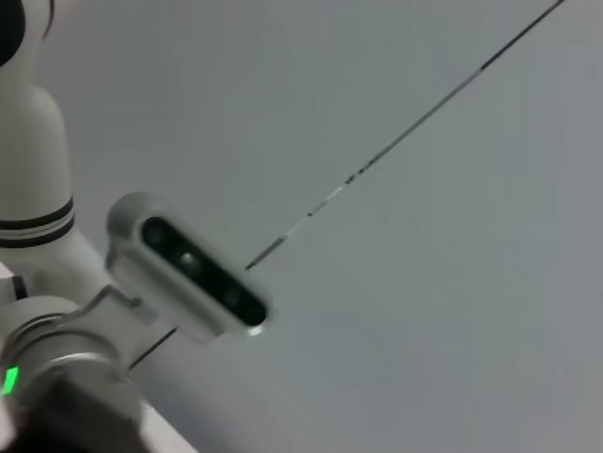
Judging from the image, how far is the surface at (501, 216) from the surface at (13, 52)? A rough figure will do. Spell it out. Answer: Five hundred nineteen millimetres.
How far does the surface at (246, 80) sit from the surface at (167, 94)? A rough figure will do. Spell it out. Answer: Eighty-one millimetres.
Measure how far the surface at (114, 55) and the surface at (86, 271) are from each other. A rough figure will do. Spell it out. Answer: Three hundred fifty-nine millimetres.
Is the camera more than 800 millimetres away from the surface at (86, 271)? Return a boolean. Answer: False
